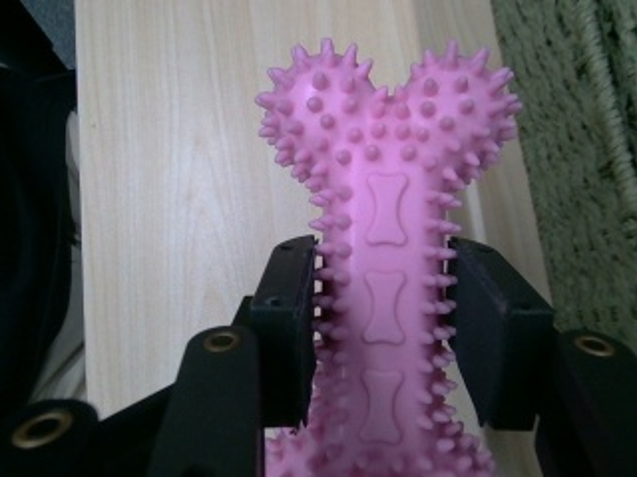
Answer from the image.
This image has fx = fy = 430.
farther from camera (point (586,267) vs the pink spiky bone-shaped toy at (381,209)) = Point (586,267).
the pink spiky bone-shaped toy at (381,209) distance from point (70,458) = 5.6 cm.
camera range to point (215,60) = 24.9 cm.
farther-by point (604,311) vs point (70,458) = 11.1 cm.
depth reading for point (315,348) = 8.1 cm.
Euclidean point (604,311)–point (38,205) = 34.5 cm.
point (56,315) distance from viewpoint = 30.8 cm.
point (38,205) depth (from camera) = 31.2 cm.
